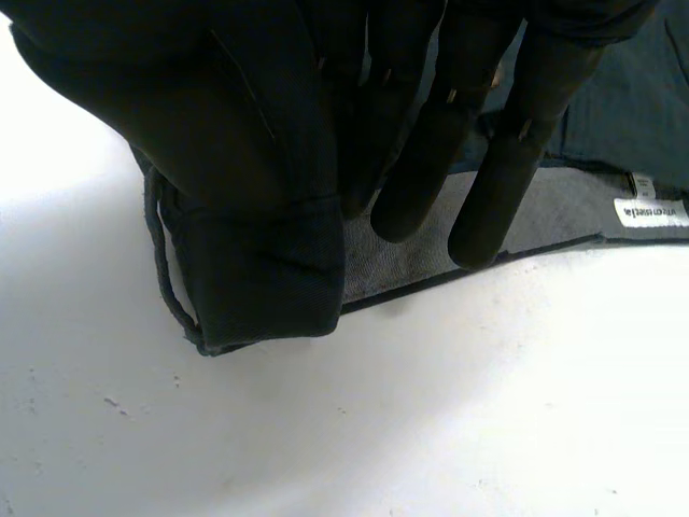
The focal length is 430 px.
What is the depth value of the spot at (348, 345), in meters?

0.144

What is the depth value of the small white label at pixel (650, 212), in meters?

0.250

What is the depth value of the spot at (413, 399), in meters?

0.148

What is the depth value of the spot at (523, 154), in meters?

0.116

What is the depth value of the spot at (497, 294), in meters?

0.182

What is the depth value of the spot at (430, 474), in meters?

0.142

